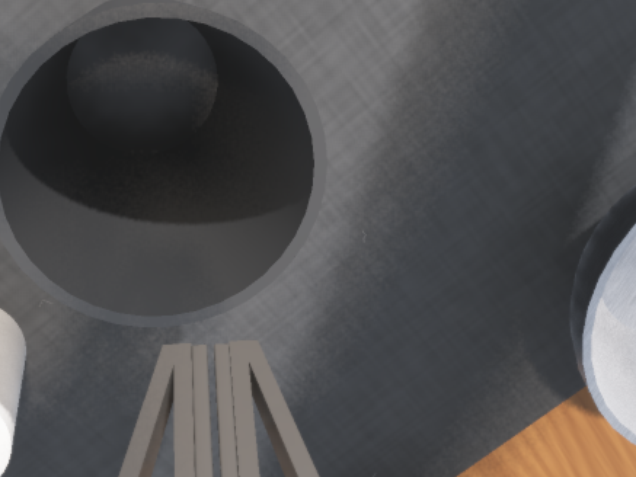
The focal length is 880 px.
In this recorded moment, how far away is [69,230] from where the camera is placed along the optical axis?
21.9cm

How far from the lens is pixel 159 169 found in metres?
0.271

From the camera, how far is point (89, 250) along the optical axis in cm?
21.9

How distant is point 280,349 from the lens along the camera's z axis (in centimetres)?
32.6

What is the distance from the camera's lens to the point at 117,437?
1.069 ft

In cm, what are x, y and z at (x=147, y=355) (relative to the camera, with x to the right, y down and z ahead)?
(-6.1, 4.2, 31.5)

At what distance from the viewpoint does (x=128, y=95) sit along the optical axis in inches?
10.68

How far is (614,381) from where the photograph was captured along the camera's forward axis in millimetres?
334

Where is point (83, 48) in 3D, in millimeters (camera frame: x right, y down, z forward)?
(-72, -58, 262)

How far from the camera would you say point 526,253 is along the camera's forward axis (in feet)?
1.089
